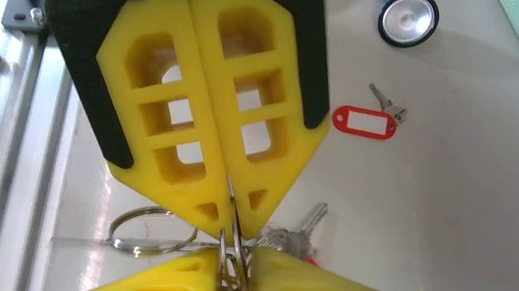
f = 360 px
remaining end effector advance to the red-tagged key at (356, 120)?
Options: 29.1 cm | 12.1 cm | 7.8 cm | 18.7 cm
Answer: 18.7 cm
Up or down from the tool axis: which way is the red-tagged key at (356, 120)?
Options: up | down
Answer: down
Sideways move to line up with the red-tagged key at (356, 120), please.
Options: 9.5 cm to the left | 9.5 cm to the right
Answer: 9.5 cm to the right
